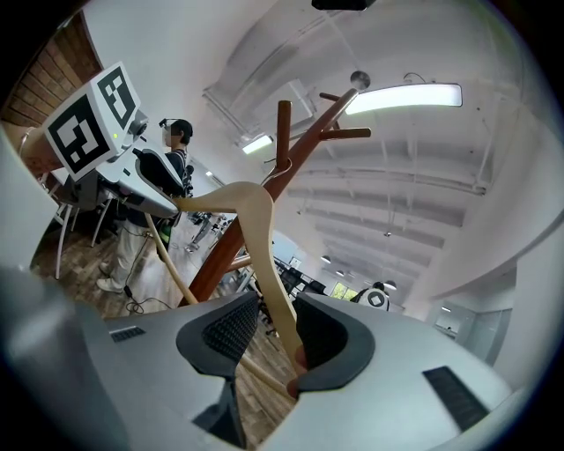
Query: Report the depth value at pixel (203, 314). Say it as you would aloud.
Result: sixty-three millimetres
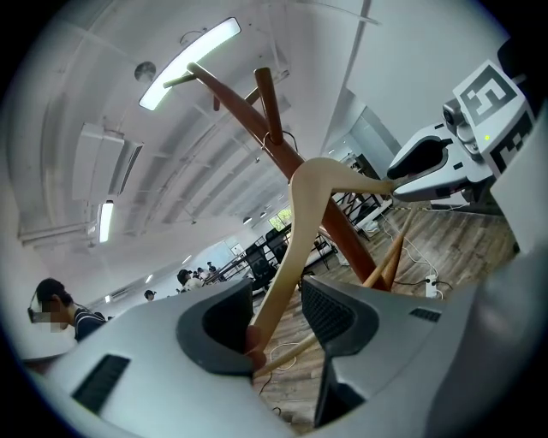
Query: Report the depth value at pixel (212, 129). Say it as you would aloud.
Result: two thousand twenty-five millimetres
